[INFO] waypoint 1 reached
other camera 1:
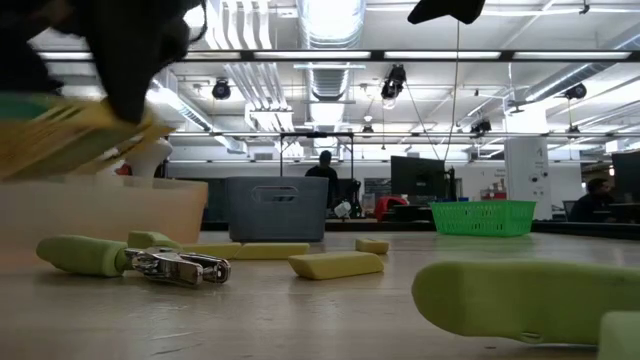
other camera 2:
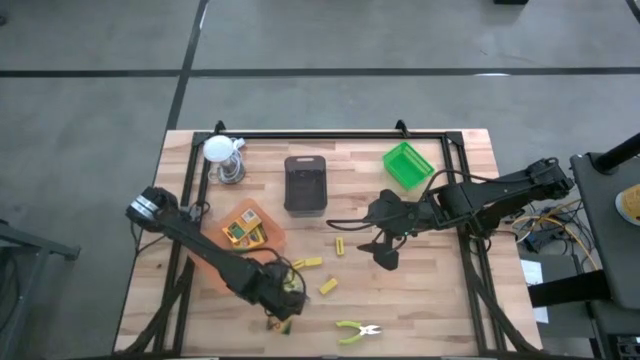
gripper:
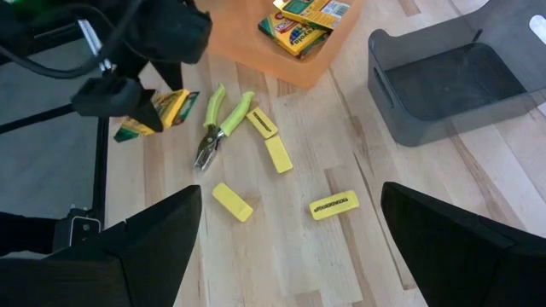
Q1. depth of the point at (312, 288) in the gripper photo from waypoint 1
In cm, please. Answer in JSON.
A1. {"result_cm": 31.2}

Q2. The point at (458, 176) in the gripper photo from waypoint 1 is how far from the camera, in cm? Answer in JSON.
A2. {"result_cm": 33.0}

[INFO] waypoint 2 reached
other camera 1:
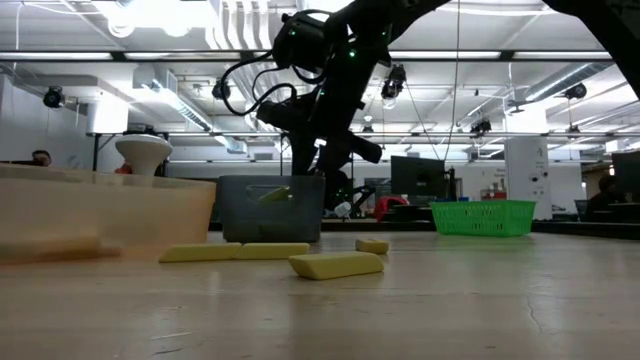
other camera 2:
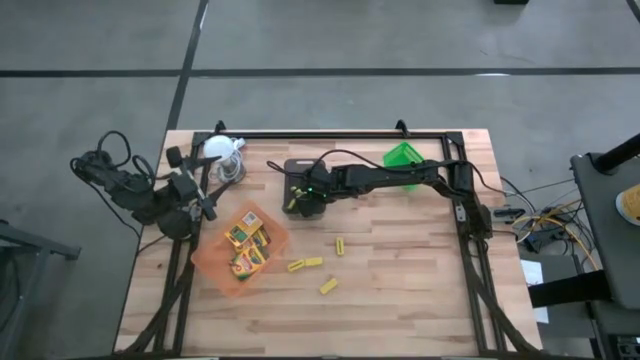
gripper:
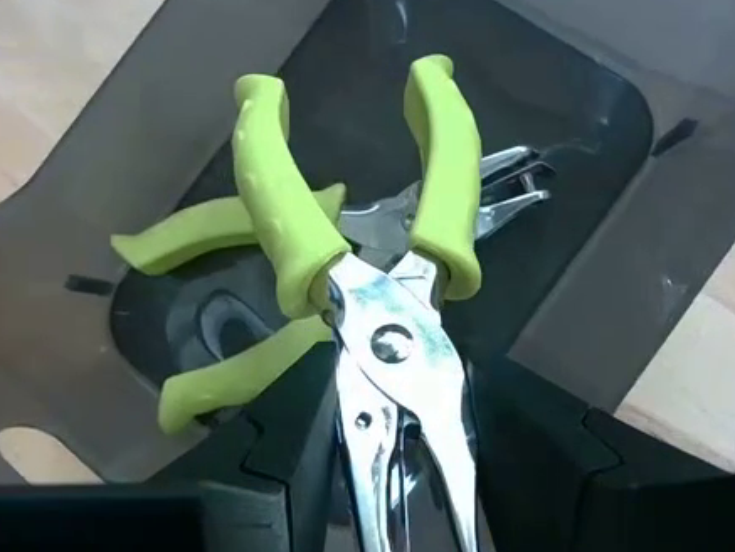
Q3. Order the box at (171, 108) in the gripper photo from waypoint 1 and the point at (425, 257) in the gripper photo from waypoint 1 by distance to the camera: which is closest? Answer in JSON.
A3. {"result": "point at (425, 257) in the gripper photo from waypoint 1"}

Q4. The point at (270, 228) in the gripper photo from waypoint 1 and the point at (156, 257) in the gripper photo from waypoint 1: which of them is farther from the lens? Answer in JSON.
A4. {"result": "point at (270, 228) in the gripper photo from waypoint 1"}

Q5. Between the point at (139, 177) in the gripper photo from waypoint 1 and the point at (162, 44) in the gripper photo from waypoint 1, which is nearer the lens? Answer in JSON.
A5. {"result": "point at (162, 44) in the gripper photo from waypoint 1"}

